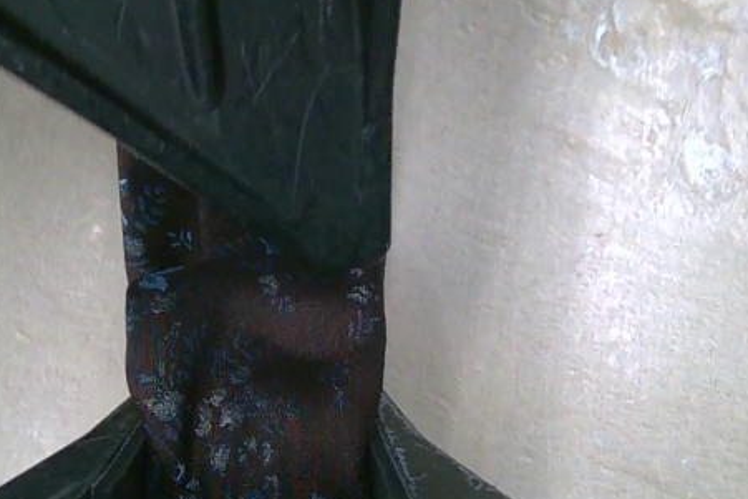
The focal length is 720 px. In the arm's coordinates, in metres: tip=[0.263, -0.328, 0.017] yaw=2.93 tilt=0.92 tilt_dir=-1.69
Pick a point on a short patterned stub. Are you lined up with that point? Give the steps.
Short patterned stub: pixel (252, 330)
Spot straight below the gripper: (268, 392)
Gap right in the image ~ 0.002 m
Gap up in the image ~ 0.013 m
Image right, in the arm's axes = (cos(yaw), sin(yaw)) = (cos(2.93), sin(2.93)) = (-0.978, 0.210)
Image up, in the arm's axes = (-sin(yaw), cos(yaw)) = (-0.210, -0.978)
Move = gap right * image right + gap up * image up = 0.002 * (-0.978, 0.210) + 0.013 * (-0.210, -0.978) = (-0.005, -0.012) m
New position = tip + move = (0.263, -0.328) + (-0.005, -0.012) = (0.258, -0.340) m
Distance to move = sqrt((-0.005)**2 + (-0.012)**2) = 0.013 m
Lined up (within 0.02 m)? 0.013 < 0.02, so yes
